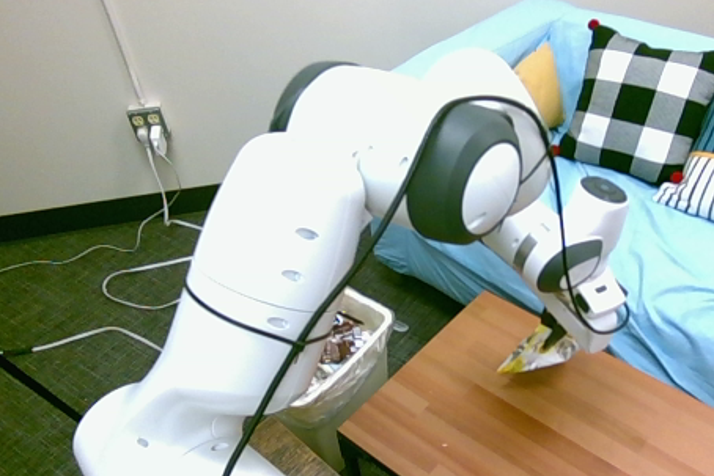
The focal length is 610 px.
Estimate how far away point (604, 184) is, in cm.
82.5
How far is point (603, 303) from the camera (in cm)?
89.4
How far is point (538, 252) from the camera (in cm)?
79.9
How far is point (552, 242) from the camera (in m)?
0.793
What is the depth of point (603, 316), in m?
0.913
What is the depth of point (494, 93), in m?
0.505
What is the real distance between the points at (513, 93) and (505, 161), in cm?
11.4
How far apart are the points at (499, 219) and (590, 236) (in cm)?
39.4
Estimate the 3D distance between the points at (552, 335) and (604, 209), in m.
0.291
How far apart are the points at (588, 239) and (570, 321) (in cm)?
19.4
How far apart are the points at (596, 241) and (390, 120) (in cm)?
45.5
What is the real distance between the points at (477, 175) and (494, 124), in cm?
4.0
